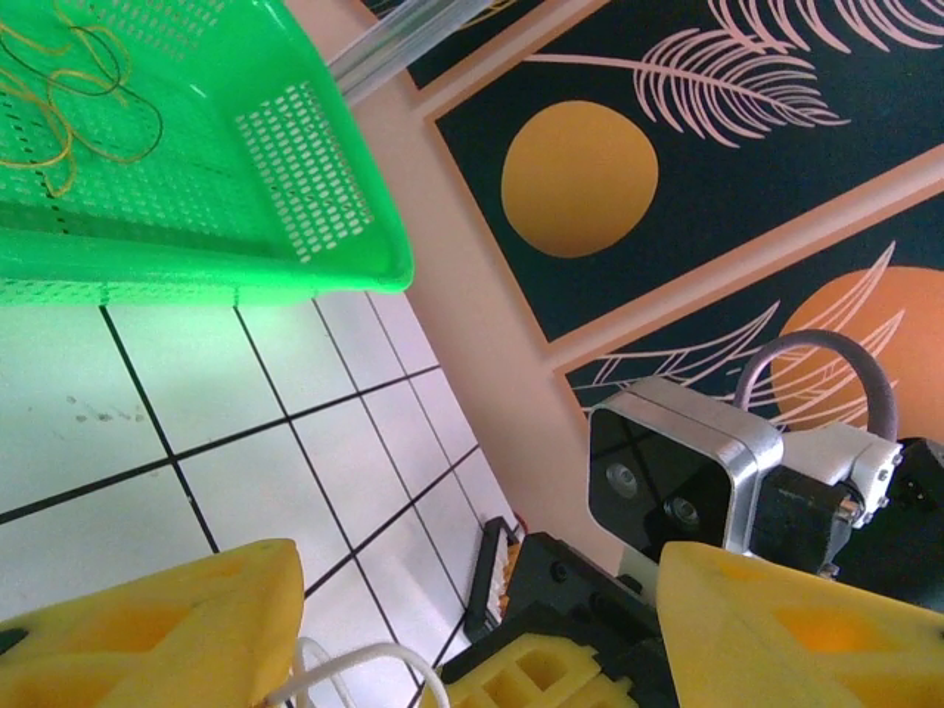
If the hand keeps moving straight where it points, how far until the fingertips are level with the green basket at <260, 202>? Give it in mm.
roughly 404mm
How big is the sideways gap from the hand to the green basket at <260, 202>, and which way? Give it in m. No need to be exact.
left by 0.17m
